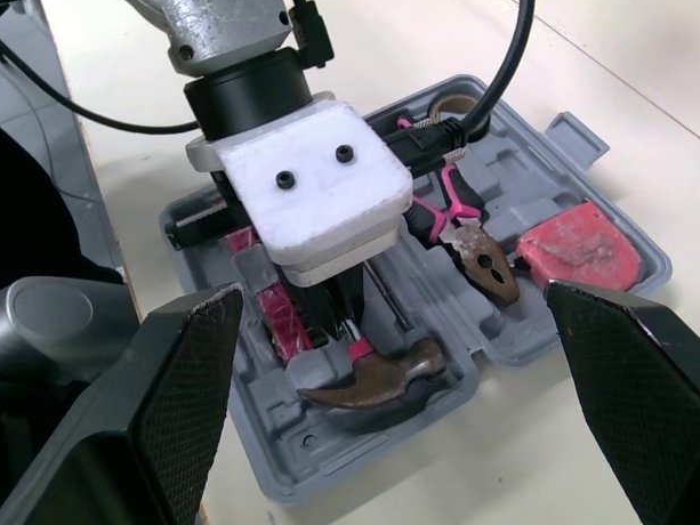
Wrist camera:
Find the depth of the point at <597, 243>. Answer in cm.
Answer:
24.6 cm
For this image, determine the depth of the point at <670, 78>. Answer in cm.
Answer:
33.1 cm
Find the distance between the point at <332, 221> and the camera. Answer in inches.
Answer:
4.9 in
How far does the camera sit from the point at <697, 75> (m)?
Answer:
0.330 m
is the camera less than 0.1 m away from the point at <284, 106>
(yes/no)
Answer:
No
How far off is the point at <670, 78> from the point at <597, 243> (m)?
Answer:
0.187 m
